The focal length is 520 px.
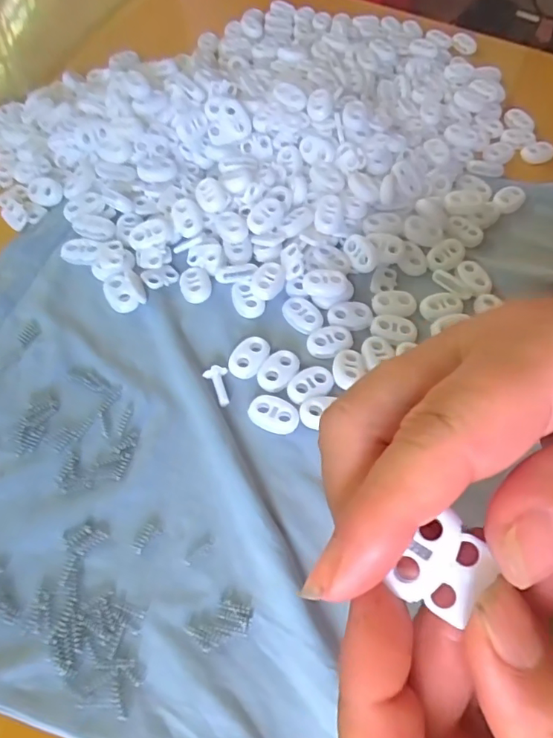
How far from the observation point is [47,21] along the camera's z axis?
492 mm

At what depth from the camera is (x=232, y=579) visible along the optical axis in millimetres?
194

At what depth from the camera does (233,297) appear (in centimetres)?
25.8

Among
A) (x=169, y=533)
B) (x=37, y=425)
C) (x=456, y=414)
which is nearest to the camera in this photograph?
(x=456, y=414)

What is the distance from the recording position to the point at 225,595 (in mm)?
191

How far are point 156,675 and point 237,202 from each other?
0.223 metres

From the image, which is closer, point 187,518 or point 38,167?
point 187,518

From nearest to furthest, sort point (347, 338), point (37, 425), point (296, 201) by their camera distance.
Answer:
1. point (37, 425)
2. point (347, 338)
3. point (296, 201)

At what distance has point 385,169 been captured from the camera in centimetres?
29.7

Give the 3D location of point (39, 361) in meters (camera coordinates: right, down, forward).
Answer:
(-0.108, -0.004, 0.237)

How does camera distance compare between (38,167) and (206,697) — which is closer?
(206,697)

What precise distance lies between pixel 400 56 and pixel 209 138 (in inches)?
7.09

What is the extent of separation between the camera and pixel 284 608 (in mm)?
186

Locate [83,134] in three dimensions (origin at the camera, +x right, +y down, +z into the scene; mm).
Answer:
(-110, -134, 297)

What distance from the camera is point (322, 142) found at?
11.62 inches

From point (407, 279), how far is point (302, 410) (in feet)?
0.327

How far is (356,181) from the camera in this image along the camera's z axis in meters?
0.284

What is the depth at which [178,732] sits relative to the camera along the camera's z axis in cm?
16.8

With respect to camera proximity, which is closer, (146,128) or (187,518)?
(187,518)

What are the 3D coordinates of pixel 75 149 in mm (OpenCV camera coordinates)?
(-116, -126, 299)

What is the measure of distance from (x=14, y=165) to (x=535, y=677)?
0.333m

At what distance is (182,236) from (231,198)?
0.114ft

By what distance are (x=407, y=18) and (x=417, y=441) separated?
0.428m
